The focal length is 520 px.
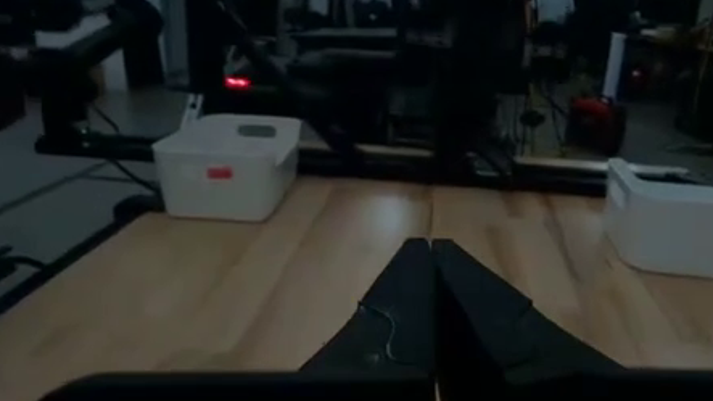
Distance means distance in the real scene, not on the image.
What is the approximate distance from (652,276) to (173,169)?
511 mm

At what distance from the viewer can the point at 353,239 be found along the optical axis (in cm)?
56.7

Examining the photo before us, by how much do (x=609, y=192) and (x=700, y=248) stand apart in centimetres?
11.9

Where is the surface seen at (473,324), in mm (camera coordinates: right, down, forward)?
(16, 16, 70)

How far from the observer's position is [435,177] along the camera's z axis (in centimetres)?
74.5

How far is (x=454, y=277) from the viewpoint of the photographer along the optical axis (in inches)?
3.34

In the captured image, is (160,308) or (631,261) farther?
(631,261)

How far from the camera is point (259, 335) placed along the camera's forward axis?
0.406m

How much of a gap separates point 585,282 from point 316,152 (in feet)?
1.455

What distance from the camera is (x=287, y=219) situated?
1.996 feet

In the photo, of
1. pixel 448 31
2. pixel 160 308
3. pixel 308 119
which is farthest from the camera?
pixel 308 119

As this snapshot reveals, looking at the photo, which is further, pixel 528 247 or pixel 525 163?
pixel 525 163

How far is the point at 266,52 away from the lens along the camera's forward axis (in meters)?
0.731

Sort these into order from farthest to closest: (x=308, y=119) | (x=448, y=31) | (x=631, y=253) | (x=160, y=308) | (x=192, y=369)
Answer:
(x=308, y=119), (x=448, y=31), (x=631, y=253), (x=160, y=308), (x=192, y=369)

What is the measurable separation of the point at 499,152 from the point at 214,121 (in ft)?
1.341

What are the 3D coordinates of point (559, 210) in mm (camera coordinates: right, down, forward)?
(262, 12, 665)

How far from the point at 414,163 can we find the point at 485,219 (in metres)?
0.172

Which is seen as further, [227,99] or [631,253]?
[227,99]

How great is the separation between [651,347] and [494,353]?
41.0 cm

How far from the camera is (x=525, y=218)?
0.633 m

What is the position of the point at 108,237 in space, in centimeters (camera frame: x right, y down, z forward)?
(-25.8, 3.8, 56.0)

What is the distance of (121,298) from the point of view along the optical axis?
449 mm

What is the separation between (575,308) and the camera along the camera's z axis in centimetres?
45.1
